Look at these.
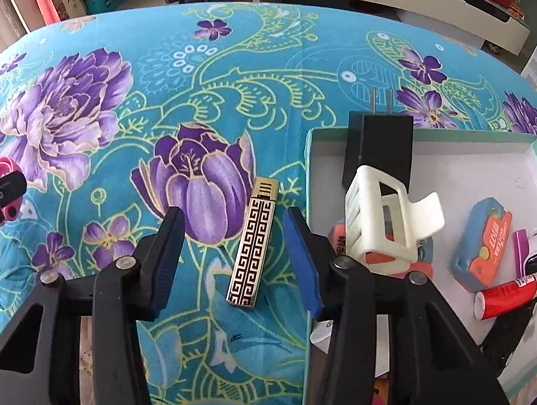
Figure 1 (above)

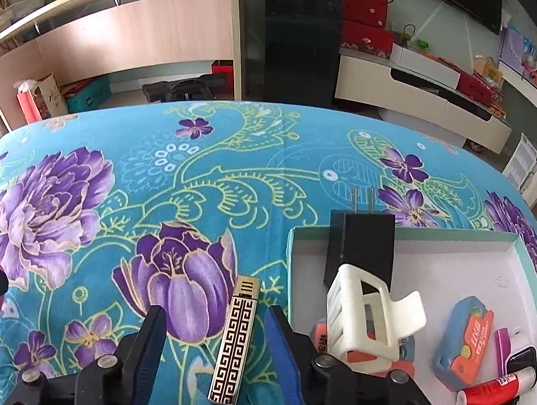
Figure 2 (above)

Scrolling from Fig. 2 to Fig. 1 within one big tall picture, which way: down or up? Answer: Down.
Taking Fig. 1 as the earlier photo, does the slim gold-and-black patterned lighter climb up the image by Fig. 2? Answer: No.
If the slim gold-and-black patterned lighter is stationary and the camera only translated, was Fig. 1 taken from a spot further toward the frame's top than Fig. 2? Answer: No.
